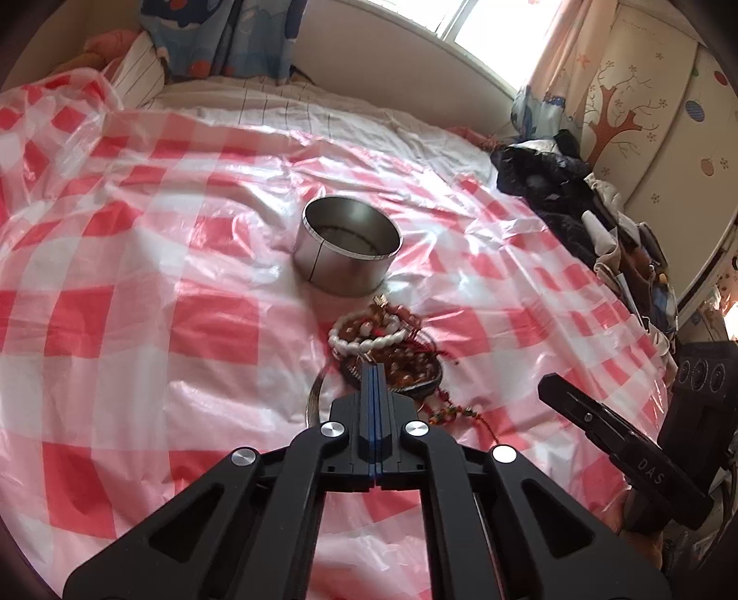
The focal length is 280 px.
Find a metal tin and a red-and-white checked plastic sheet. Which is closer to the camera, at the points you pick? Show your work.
Metal tin: at (357, 261), depth ≈ 23.3 cm
Red-and-white checked plastic sheet: at (162, 330), depth ≈ 13.5 cm
Compare the depths: 13.5 < 23.3
Closer to the camera: red-and-white checked plastic sheet
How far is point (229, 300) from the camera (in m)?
0.17
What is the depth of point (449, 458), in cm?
6.7
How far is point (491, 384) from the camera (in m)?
0.24
